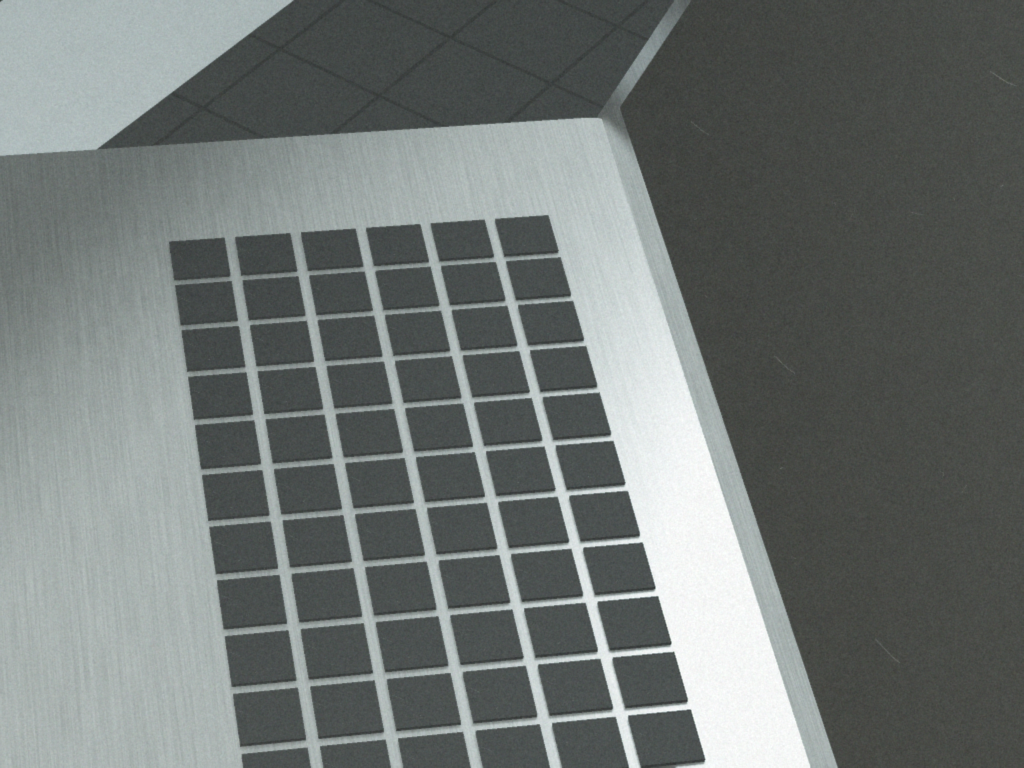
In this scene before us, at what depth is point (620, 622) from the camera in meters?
0.729

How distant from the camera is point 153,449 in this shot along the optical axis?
76.5cm

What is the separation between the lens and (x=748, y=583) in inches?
29.24

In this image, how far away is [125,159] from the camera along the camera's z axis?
0.853 meters

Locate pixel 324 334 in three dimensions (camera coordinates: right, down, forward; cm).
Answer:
(-5.2, -1.4, 80.1)

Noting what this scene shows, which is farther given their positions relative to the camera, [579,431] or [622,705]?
[579,431]

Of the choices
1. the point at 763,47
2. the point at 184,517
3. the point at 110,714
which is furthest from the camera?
the point at 763,47

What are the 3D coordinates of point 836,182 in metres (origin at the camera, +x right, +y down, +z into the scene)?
(0.085, -0.053, 0.753)

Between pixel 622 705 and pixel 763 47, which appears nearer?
pixel 622 705

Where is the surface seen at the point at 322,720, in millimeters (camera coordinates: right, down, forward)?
(-46, 82, 700)

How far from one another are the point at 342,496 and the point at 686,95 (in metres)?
0.168

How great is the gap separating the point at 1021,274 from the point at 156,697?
0.760 ft

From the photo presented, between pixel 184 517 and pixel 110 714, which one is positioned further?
pixel 184 517

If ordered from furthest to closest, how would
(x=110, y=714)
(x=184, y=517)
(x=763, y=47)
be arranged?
(x=763, y=47) → (x=184, y=517) → (x=110, y=714)

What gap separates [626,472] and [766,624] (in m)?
0.063

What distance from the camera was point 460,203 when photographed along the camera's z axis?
847 millimetres

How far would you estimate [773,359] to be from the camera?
75.9cm

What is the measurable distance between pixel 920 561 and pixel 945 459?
0.98 inches

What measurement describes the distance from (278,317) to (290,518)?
0.078 meters

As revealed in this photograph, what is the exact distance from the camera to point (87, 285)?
0.811 m

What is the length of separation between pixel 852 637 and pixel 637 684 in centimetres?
5.6

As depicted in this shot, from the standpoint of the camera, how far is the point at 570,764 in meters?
0.694

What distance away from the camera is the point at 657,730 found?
0.704 metres
